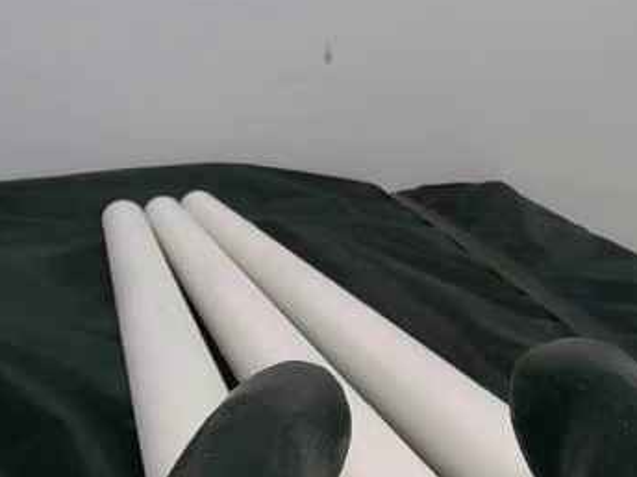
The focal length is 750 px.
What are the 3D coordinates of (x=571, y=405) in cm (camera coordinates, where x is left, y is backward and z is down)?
(-2.8, -8.1, 1.9)

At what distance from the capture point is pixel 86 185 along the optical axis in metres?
0.513

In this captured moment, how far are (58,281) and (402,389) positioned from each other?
218 mm

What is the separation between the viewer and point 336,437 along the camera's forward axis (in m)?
0.089

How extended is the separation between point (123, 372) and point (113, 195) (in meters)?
0.232

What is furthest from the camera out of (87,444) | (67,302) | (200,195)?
(200,195)

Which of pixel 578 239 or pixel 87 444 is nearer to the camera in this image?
pixel 87 444

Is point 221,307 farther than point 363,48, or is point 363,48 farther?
point 363,48

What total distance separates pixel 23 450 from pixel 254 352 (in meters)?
0.087

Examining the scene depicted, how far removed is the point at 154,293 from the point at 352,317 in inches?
3.69

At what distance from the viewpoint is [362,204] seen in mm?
580

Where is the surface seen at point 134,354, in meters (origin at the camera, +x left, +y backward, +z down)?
(0.070, -0.289, 0.045)

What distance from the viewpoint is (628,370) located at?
81 mm

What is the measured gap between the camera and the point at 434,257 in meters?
0.486

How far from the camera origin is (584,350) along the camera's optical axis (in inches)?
3.47

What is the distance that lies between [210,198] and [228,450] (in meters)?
0.434

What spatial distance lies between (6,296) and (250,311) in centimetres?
12.5

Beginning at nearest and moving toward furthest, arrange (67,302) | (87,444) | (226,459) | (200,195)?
(226,459) < (87,444) < (67,302) < (200,195)

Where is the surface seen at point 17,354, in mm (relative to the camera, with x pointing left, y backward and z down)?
(121, -307, 47)

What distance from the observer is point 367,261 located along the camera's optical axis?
0.459 m

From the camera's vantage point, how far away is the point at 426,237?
528 mm

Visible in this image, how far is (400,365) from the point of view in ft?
0.853
